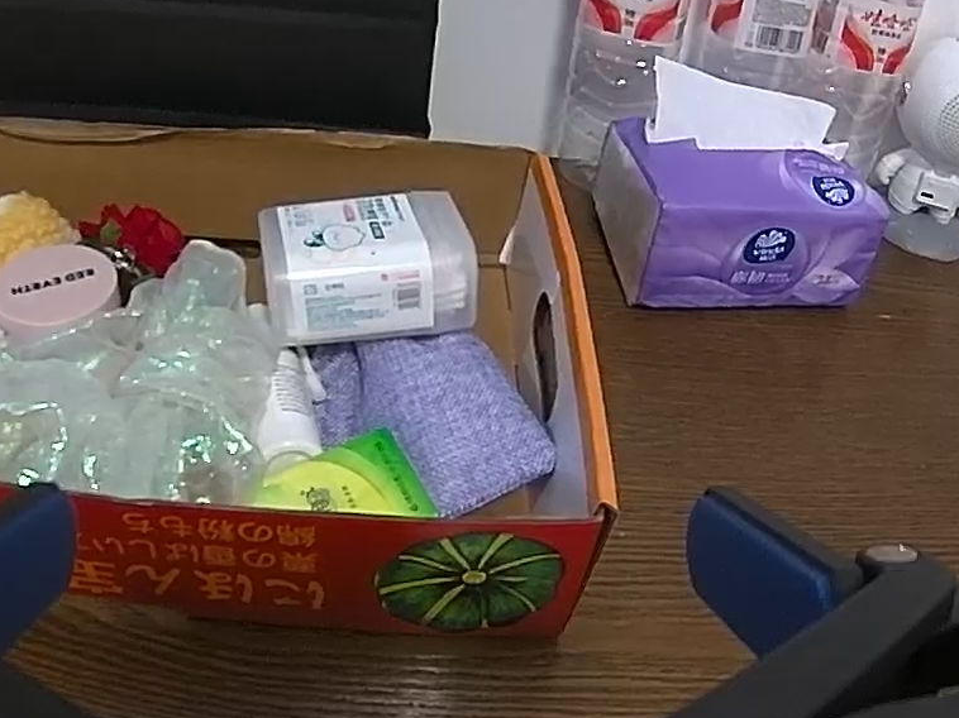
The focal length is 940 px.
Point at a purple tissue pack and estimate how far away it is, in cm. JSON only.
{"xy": [702, 228], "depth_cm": 43.7}
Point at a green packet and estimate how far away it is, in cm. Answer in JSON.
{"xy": [366, 478], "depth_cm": 32.4}
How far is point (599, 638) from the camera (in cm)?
31.2
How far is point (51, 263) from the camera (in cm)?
38.2
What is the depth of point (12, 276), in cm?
37.2
